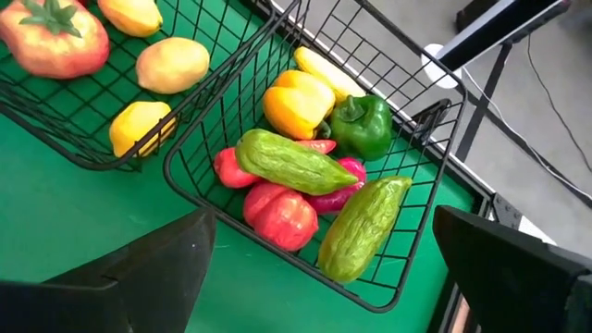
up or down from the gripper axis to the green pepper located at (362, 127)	down
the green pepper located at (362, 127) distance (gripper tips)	0.257 metres
